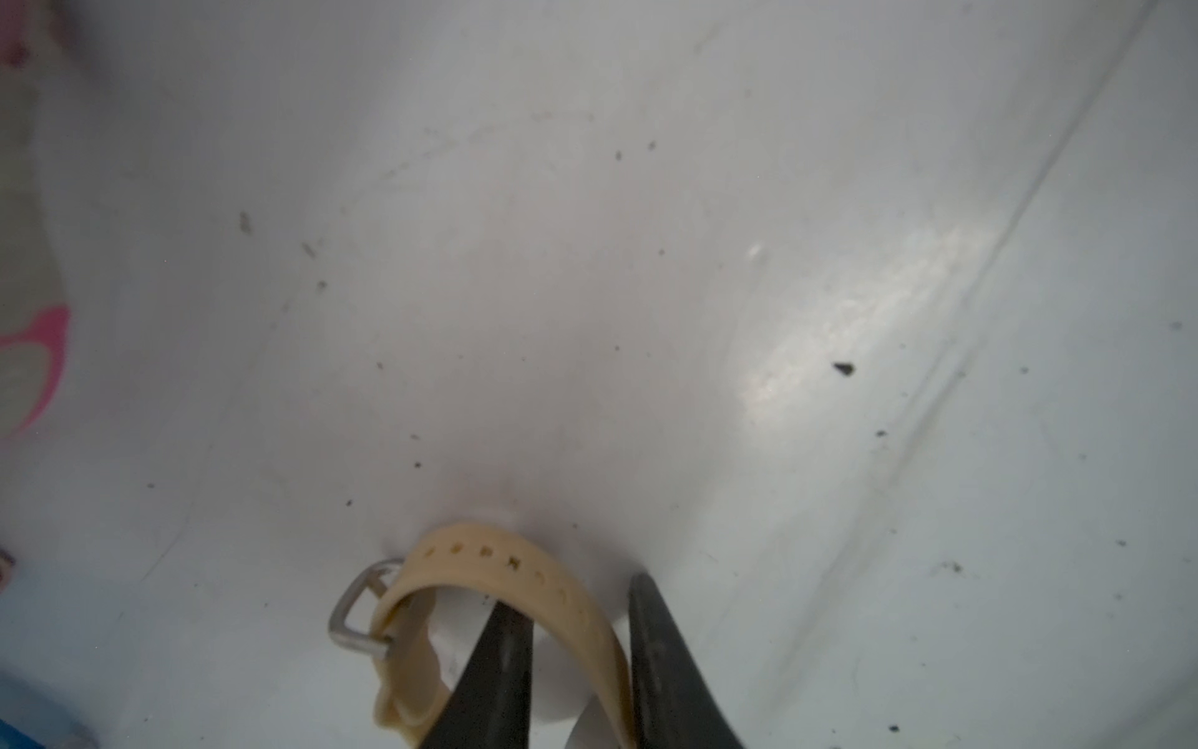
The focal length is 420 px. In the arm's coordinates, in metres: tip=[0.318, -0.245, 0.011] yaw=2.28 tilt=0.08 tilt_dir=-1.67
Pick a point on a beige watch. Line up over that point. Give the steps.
Beige watch: at (493, 552)
Where the gripper would land: (593, 603)
Error right in the picture ≈ -0.019 m
Error up in the picture ≈ 0.019 m
Picture right, in the arm's axes = (cos(yaw), sin(yaw)) = (cos(2.28), sin(2.28)) = (-0.651, 0.759)
Picture up, in the arm's axes = (-sin(yaw), cos(yaw)) = (-0.759, -0.651)
Move = error right × picture right + error up × picture up = -0.019 × (-0.651, 0.759) + 0.019 × (-0.759, -0.651) = (-0.002, -0.027) m
New position = tip + move = (0.318, -0.245) + (-0.002, -0.027) = (0.316, -0.272) m
Distance to move = √((-0.002)² + (-0.027)²) = 0.027 m
Already lined up (within 0.02 m)? 0.027 ≥ 0.02, so no
